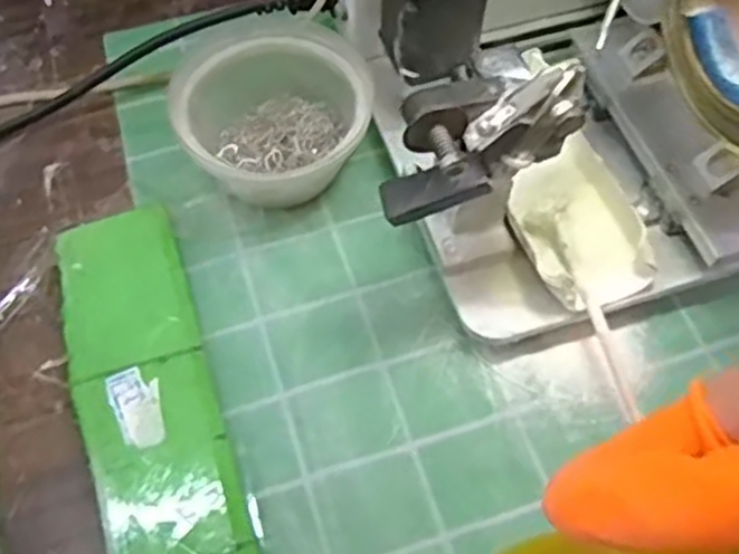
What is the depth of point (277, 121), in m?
0.402
